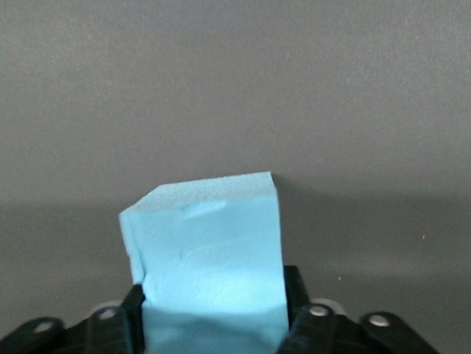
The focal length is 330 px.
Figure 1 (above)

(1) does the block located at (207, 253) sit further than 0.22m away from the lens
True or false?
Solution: False
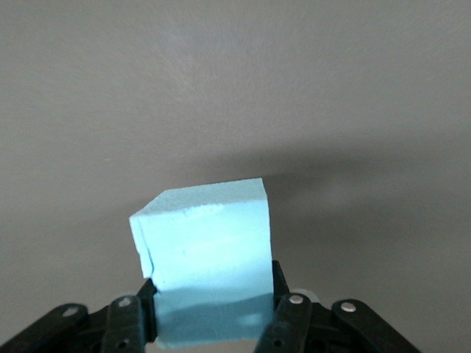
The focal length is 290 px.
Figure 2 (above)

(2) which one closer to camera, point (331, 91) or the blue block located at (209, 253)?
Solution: The blue block located at (209, 253)
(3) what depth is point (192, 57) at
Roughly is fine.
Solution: 0.19m
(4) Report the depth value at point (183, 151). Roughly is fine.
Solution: 0.21m
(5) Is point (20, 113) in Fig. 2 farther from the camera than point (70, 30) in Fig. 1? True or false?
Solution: True
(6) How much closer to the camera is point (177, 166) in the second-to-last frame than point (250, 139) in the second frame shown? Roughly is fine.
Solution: 0.03m
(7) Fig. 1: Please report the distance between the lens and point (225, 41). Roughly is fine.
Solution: 0.17m
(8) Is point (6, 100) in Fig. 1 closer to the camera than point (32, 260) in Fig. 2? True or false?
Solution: True
